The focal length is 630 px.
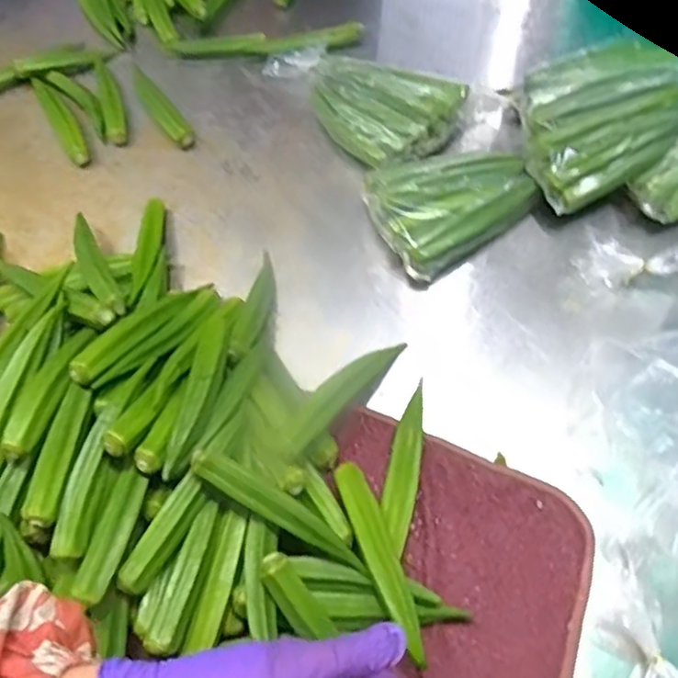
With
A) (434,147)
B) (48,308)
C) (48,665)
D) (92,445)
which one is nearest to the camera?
(48,665)

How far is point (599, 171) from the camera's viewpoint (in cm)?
54.4

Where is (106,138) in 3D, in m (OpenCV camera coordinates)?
(-0.247, -0.213, 0.669)

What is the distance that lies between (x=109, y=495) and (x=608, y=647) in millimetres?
360

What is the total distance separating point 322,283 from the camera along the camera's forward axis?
571 millimetres

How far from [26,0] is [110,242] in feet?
1.302

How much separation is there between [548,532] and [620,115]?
354 mm

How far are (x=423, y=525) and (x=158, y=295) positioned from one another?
0.284 meters

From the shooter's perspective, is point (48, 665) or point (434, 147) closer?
point (48, 665)

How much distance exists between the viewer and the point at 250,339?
1.676 feet

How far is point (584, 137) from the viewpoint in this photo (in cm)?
54.5

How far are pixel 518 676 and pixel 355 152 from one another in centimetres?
46.8

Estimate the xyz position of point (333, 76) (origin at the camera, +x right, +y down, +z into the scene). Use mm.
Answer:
(-6, -268, 643)

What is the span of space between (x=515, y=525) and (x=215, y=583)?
0.217 metres

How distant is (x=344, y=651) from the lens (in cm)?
28.1

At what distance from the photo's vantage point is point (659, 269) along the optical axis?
0.526 metres

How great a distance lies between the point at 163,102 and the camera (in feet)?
2.282

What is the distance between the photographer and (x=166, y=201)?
0.628m

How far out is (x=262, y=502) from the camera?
0.420 metres

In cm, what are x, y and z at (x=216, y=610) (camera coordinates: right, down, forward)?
(-7.9, 17.6, 40.7)

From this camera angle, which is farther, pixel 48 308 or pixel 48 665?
pixel 48 308

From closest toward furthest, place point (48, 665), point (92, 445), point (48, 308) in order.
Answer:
point (48, 665)
point (92, 445)
point (48, 308)

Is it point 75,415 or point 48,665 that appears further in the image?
point 75,415
